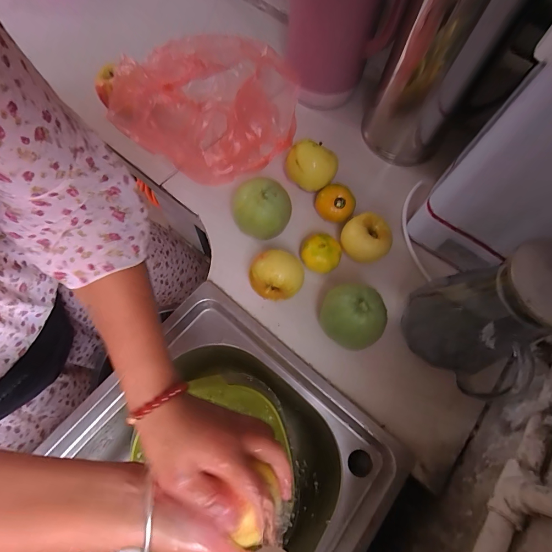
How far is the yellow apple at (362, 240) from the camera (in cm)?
47.1
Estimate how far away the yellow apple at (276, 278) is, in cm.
43.7
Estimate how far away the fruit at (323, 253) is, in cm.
46.6
